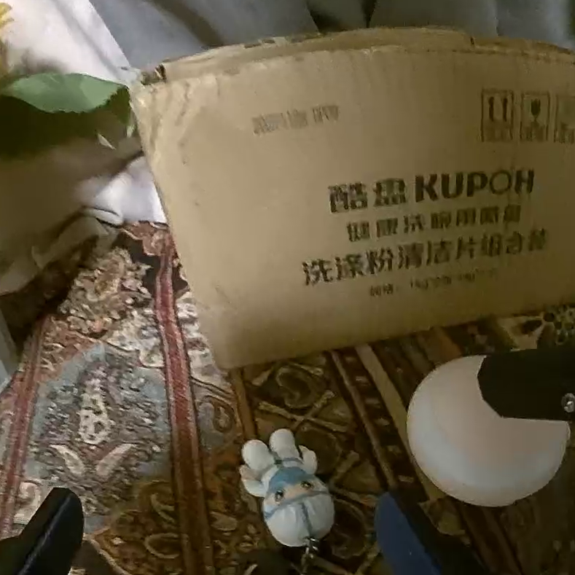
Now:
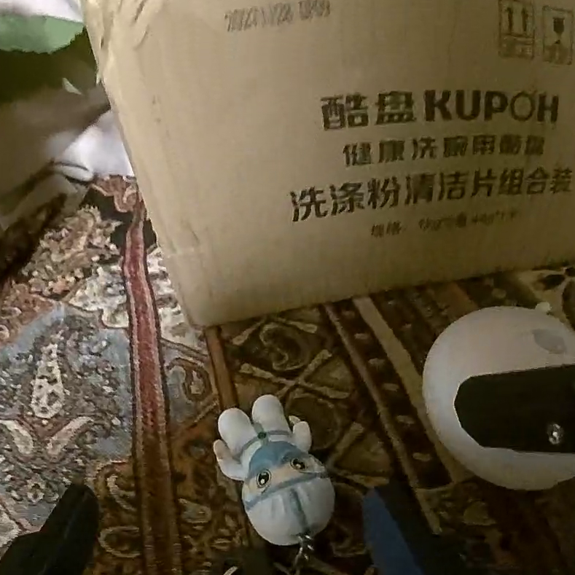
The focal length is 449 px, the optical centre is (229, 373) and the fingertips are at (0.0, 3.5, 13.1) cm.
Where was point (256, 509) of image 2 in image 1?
[273, 518]
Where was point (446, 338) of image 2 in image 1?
[430, 380]
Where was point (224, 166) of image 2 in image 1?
[249, 243]
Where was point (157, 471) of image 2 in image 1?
[192, 489]
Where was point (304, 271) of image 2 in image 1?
[314, 324]
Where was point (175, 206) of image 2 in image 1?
[209, 274]
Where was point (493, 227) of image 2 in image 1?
[476, 283]
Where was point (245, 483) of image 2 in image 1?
[265, 498]
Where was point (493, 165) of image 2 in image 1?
[474, 233]
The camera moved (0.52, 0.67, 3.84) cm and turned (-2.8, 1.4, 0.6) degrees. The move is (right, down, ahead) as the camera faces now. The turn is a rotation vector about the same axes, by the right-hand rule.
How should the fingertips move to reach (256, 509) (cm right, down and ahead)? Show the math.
Match in image 1: (273, 518)
Lens distortion: too large to triangulate
Depth ≈ 11.9 cm
Right of the camera = (x − centre x) × depth / focal length = (256 − 229) × 11.9 / 449 = 0.7 cm
Down from the camera = (y − centre y) × depth / focal length = (509 − 373) × 11.9 / 449 = 3.6 cm
Offset = (right, down, depth) − fingertips = (0.7, 3.6, 11.9) − (0.0, 3.5, 13.1) = (0.7, 0.1, -1.2) cm
Would the fingertips close on that exact spot? yes
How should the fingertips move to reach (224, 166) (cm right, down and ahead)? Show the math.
Match in image 1: (249, 243)
Lens distortion: too large to triangulate
Depth ≈ 14.1 cm
Right of the camera ≈ -0.2 cm
Down from the camera ≈ -7.0 cm
Offset = (right, down, depth) − fingertips = (-0.2, -7.0, 14.1) − (0.0, 3.5, 13.1) = (-0.2, -10.5, 1.0) cm
Would the fingertips close on that exact spot? no
